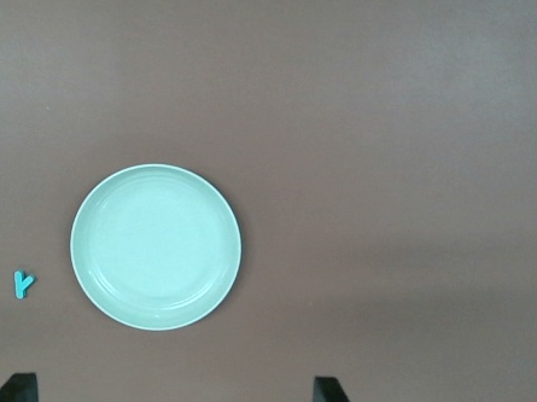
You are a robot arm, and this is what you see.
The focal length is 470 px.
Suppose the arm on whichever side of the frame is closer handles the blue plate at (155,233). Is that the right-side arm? no
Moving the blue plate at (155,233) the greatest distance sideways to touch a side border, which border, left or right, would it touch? right
